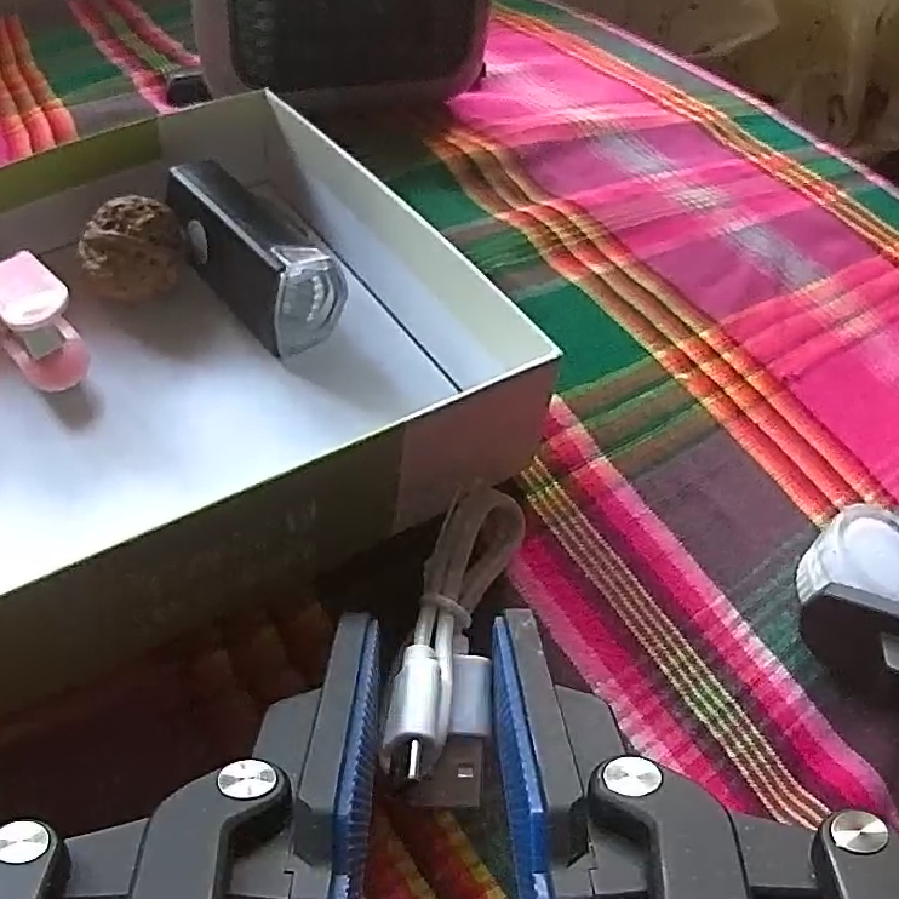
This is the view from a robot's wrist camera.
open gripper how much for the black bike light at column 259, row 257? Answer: For the black bike light at column 259, row 257, the width is 3.0 centimetres.
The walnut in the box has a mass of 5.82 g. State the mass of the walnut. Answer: The walnut has a mass of 5.82 g.
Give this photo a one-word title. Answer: Gripping
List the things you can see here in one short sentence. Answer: There is a bundled white USB cable between gripper jaws, an open box holding a walnut, a black light and a pink clip-like item, a black and white object on the right, and a dark object behind the box, all on a plaid cloth.
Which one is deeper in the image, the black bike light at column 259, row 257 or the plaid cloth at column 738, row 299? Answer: As for the plaid cloth at column 738, row 299 and the black bike light at column 259, row 257, the farther away is the plaid cloth.
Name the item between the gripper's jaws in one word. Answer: Cable
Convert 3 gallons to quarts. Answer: 12 quarts
